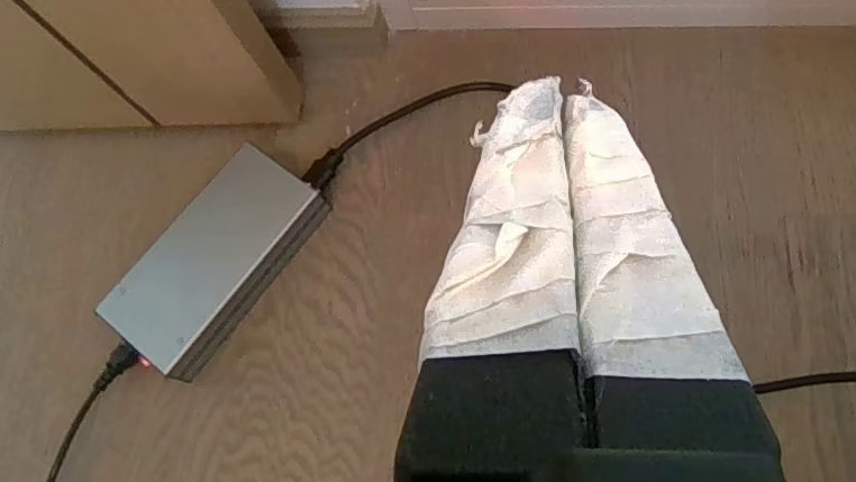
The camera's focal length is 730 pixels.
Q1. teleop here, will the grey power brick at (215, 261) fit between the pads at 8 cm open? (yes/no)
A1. no

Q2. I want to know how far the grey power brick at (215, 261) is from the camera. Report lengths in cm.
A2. approximately 71.5 cm

